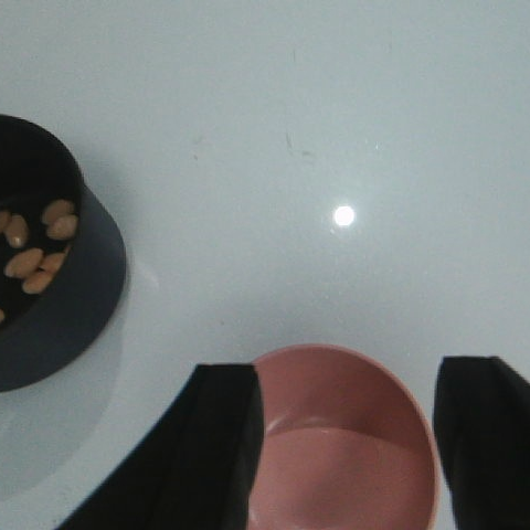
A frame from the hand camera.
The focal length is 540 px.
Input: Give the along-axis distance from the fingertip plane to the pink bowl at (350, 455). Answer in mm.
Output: 162 millimeters
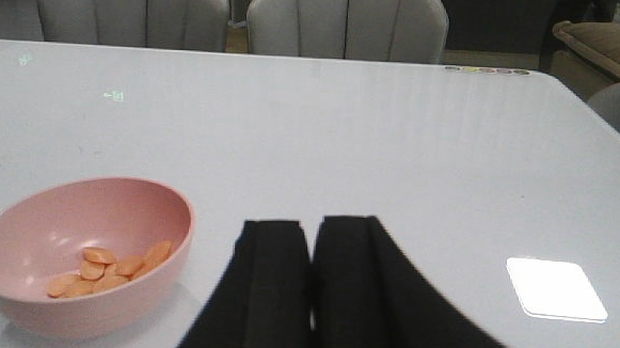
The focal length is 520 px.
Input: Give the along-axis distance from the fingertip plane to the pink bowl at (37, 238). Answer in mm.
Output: 204 millimeters
